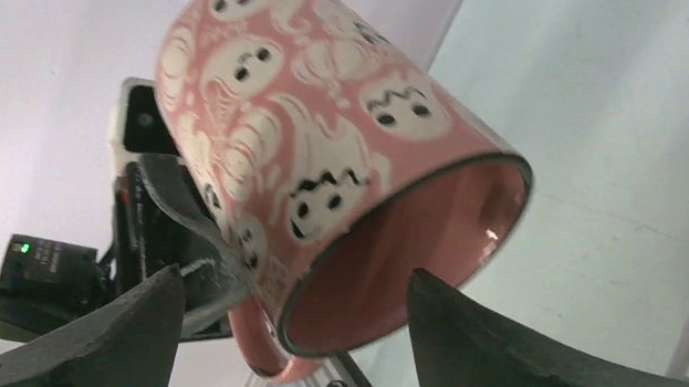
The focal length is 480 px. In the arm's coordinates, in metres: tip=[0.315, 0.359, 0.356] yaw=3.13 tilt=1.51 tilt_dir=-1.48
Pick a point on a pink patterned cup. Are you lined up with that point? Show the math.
Pink patterned cup: pixel (362, 182)
Going straight down, the gripper lands at: (294, 276)
Error right in the image ≈ 0.051 m
Error up in the image ≈ -0.001 m
Image right, in the arm's axes = (cos(yaw), sin(yaw)) = (cos(3.13), sin(3.13)) = (-1.000, 0.012)
Image up, in the arm's axes = (-sin(yaw), cos(yaw)) = (-0.012, -1.000)
Move = error right · image right + error up · image up = 0.051 · (-1.000, 0.012) + (-0.001) · (-0.012, -1.000) = (-0.051, 0.002) m
Target = tip + move = (0.315, 0.359) + (-0.051, 0.002) = (0.264, 0.361) m
Distance to move = √((-0.051)² + 0.002²) = 0.051 m
Lined up (within 0.02 m)? 0.051 ≥ 0.02, so no
